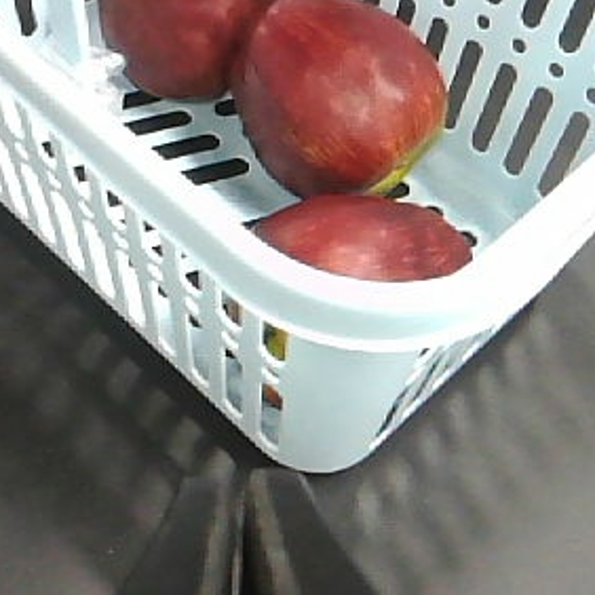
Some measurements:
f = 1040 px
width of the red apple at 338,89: 7.8 centimeters
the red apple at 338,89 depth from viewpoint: 37.1 centimeters
